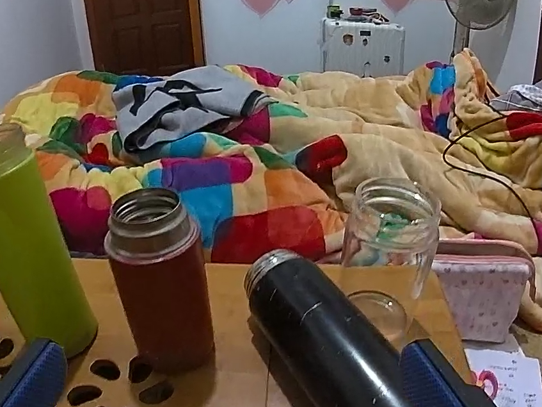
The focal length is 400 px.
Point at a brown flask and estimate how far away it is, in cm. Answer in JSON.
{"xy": [162, 282], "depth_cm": 23.1}
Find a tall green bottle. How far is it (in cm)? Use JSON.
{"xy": [22, 238], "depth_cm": 23.4}
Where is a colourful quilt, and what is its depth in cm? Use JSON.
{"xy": [303, 167], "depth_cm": 67.4}
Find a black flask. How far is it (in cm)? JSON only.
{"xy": [348, 379], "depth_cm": 20.7}
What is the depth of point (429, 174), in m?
0.590
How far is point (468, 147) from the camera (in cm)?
69.6
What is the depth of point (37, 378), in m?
0.090
